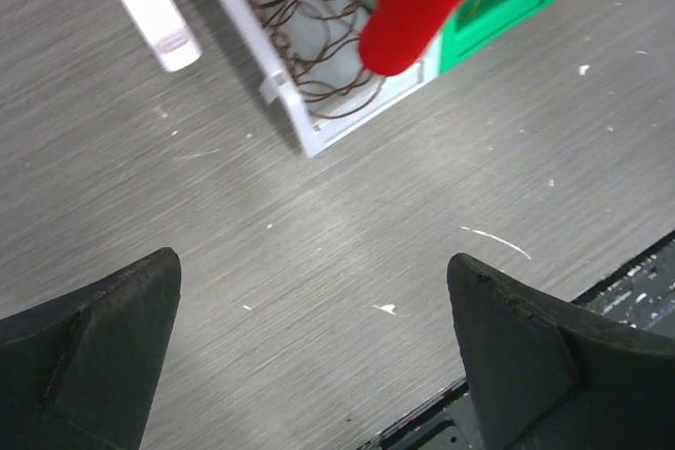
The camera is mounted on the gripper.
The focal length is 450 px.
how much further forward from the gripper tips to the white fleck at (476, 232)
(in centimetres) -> Roughly 15.6 centimetres ahead of the tips.
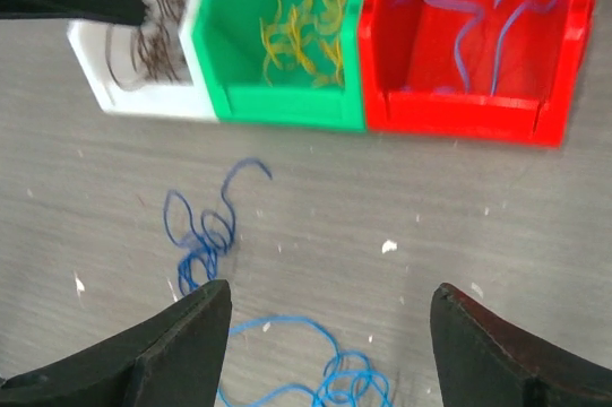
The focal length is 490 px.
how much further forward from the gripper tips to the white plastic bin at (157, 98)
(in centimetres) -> Roughly 24.6 centimetres ahead of the tips.
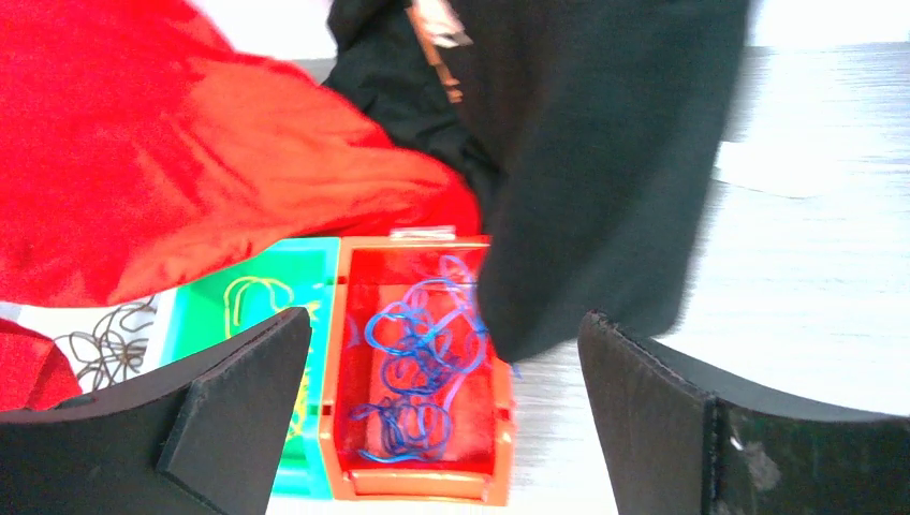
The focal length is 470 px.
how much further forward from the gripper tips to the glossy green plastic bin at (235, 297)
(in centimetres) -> Roughly 14.7 centimetres ahead of the tips.
